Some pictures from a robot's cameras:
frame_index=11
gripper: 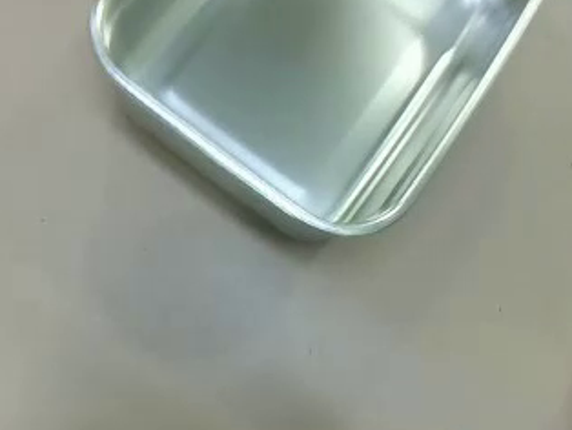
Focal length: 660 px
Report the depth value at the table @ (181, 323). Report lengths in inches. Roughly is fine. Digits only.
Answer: 10
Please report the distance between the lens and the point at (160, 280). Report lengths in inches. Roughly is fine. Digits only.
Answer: 10
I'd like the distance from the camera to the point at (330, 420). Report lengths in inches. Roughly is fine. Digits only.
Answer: 10
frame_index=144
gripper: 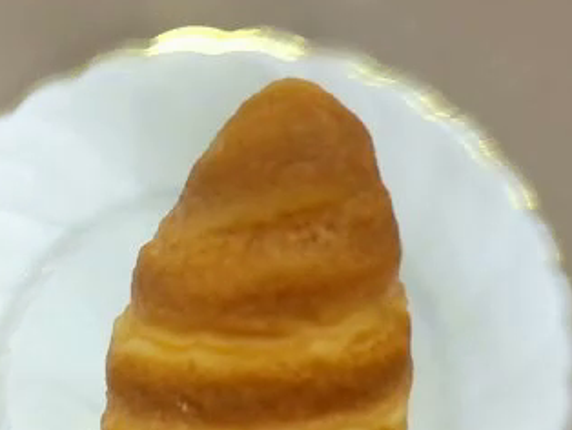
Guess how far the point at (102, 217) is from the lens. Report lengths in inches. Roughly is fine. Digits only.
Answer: 7
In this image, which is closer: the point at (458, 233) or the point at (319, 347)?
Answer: point at (319, 347)
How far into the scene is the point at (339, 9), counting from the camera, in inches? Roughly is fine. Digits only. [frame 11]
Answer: 12
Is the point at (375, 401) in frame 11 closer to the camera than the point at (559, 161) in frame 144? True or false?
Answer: False
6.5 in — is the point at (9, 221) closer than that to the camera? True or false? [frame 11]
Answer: False
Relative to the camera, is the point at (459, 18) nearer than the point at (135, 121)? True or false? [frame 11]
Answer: False
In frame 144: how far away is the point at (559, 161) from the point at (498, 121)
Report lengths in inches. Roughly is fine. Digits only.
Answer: 1
